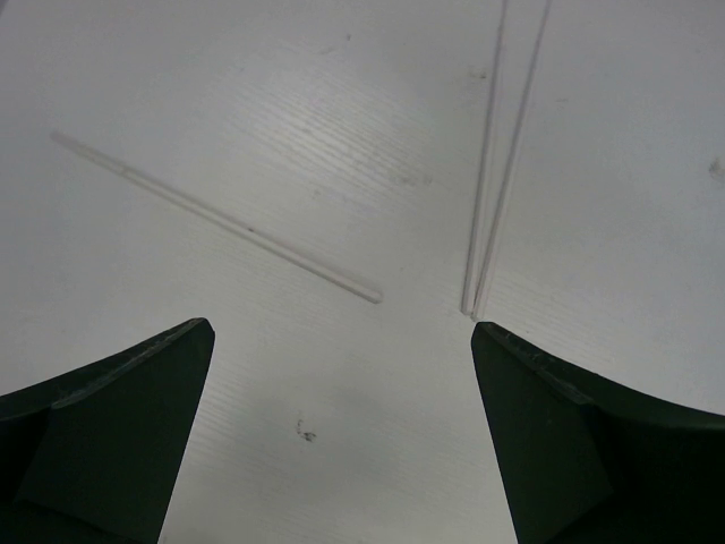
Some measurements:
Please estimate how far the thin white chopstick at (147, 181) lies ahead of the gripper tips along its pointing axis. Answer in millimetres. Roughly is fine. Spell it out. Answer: one hundred forty-one millimetres
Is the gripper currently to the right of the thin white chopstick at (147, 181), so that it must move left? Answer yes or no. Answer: yes
